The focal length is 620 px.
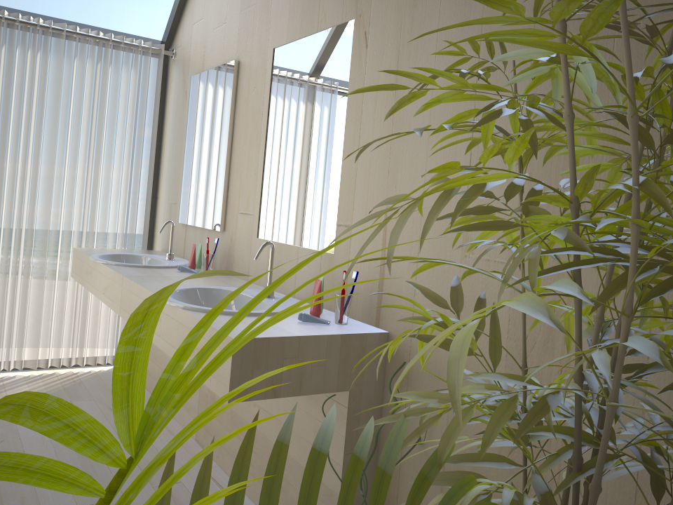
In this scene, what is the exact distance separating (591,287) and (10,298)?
11.1ft

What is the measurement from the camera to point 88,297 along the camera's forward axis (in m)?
3.84

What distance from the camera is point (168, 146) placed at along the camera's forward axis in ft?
13.0

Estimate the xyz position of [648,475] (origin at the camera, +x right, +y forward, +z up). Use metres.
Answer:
(0.62, 1.28, -0.44)

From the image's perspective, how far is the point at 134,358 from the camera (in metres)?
0.21

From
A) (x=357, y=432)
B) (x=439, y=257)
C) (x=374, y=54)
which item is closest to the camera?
(x=439, y=257)

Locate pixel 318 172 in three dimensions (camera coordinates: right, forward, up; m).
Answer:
(-0.07, 2.39, 0.31)

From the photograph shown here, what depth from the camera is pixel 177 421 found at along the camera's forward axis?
3.20 meters

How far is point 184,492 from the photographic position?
2.47 m

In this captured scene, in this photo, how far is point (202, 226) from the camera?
3.33m

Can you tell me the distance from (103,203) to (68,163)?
32 centimetres

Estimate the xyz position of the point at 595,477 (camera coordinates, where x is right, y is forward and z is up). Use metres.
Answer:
(0.27, 0.66, -0.23)

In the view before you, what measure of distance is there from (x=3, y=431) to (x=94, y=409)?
0.47 m

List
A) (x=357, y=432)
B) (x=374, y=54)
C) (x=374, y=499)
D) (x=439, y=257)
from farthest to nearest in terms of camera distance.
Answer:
(x=374, y=54) → (x=357, y=432) → (x=439, y=257) → (x=374, y=499)

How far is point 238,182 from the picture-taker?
119 inches

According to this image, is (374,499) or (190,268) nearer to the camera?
(374,499)

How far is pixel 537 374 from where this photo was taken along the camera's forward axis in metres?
1.51

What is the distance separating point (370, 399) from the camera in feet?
6.48

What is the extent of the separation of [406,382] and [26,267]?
2721 millimetres

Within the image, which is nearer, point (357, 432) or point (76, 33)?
point (357, 432)

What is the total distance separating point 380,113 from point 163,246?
7.58 ft

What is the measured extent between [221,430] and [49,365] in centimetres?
166
